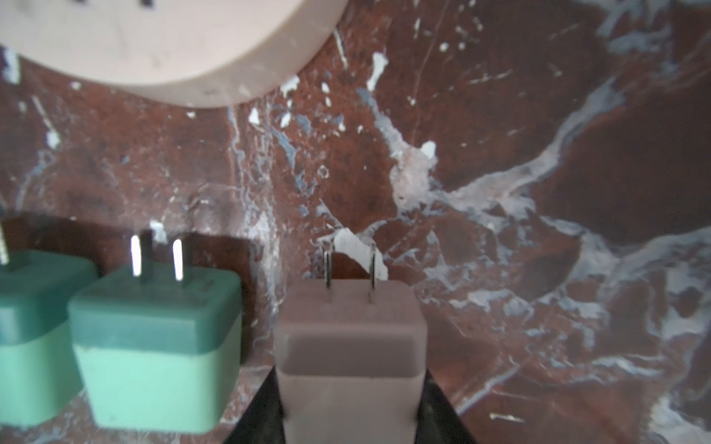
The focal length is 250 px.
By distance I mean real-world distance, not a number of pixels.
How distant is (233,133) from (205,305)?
0.051 meters

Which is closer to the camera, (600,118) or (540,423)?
(600,118)

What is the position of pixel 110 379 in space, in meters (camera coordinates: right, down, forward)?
(-0.070, 0.043, 0.074)

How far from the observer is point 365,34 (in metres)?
0.076

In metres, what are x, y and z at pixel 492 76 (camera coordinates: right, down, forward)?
(0.047, -0.045, 0.080)

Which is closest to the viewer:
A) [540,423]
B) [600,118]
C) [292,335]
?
[292,335]

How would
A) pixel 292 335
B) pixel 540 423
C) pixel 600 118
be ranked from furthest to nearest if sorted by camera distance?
pixel 540 423, pixel 600 118, pixel 292 335

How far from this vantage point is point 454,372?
0.364 feet

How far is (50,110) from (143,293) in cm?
6.3

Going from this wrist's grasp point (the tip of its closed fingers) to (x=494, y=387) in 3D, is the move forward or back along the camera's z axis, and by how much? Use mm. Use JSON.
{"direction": "forward", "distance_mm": 20}

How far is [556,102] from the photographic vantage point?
0.272 feet

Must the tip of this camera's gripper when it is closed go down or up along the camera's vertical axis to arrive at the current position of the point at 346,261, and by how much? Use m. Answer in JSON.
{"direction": "up", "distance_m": 0.037}

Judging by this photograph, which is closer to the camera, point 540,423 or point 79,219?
point 79,219

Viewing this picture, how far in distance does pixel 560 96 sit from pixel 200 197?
0.412 feet

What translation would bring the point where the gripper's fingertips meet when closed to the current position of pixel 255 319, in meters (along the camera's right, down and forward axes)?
(-0.035, -0.015, 0.006)

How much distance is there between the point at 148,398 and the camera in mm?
77

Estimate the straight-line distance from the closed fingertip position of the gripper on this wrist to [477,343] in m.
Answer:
0.059

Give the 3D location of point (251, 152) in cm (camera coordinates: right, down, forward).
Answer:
(-3.2, -2.2, 8.4)

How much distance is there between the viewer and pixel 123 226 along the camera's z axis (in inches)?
3.51

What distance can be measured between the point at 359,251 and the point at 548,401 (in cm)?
11.5

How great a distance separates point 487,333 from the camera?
0.106 m

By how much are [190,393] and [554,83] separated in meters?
0.148

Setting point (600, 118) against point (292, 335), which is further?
point (600, 118)

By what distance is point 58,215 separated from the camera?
87 millimetres

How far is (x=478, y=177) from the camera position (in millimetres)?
89

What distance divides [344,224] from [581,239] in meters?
0.092

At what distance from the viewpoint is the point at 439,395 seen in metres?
0.072
